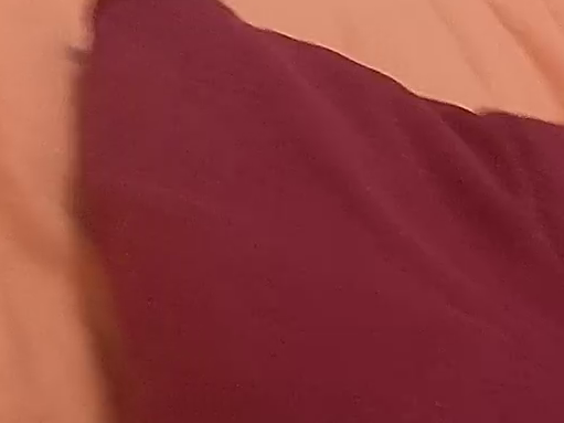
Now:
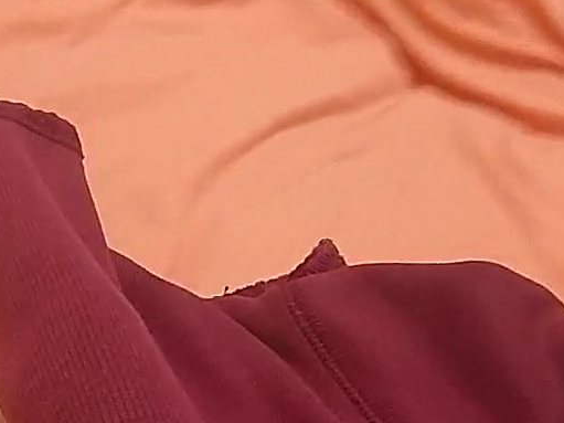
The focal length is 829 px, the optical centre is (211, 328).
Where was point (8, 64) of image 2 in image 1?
out of view
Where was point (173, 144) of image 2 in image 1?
out of view
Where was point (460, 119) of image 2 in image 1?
out of view
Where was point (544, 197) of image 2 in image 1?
out of view
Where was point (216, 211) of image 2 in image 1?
out of view
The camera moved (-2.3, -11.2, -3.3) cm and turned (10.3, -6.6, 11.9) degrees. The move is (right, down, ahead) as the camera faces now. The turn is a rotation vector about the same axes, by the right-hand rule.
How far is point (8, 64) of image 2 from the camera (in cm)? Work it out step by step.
Same point in image 1: out of view, so can't triangulate
Depth ≈ 54.5 cm
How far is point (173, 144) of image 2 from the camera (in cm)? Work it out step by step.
Same point in image 1: out of view, so can't triangulate
Depth ≈ 51.6 cm
